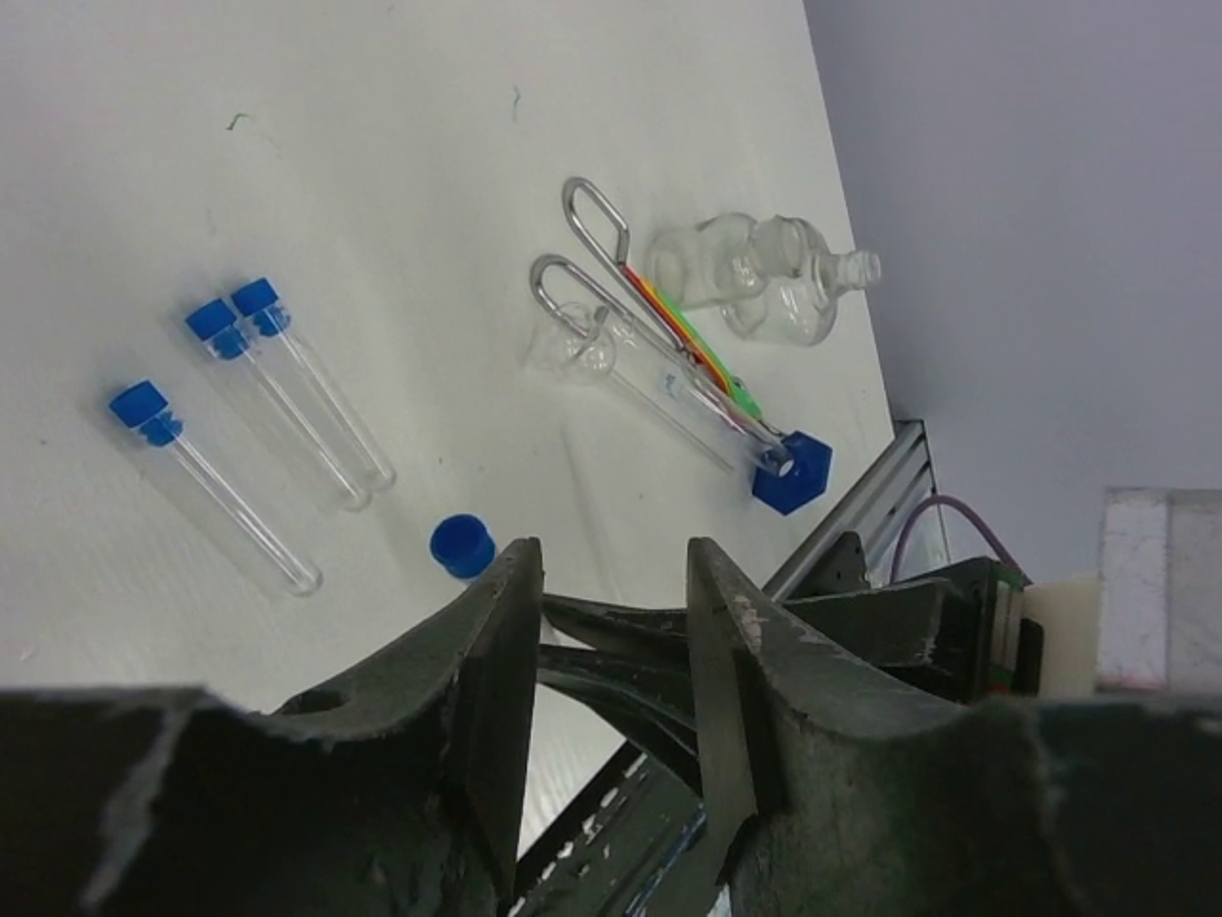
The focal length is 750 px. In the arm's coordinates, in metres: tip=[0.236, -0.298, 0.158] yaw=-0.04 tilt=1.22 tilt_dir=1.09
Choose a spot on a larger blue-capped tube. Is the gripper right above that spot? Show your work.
Larger blue-capped tube: at (793, 467)
Going straight down, the gripper lands at: (271, 558)
Gap right in the image: about 0.303 m
Gap up in the image: about 0.055 m
Image right, in the arm's axes = (cos(yaw), sin(yaw)) = (cos(-0.04), sin(-0.04)) = (0.999, -0.040)
Image up, in the arm's axes = (-sin(yaw), cos(yaw)) = (0.040, 0.999)
Move = gap right * image right + gap up * image up = 0.303 * (0.999, -0.040) + 0.055 * (0.040, 0.999) = (0.305, 0.043) m
Goal = tip + move = (0.236, -0.298) + (0.305, 0.043) = (0.541, -0.255) m
Length of the move = sqrt(0.305^2 + 0.043^2) = 0.308 m
Lined up (within 0.02 m)? 0.308 >= 0.02, so no
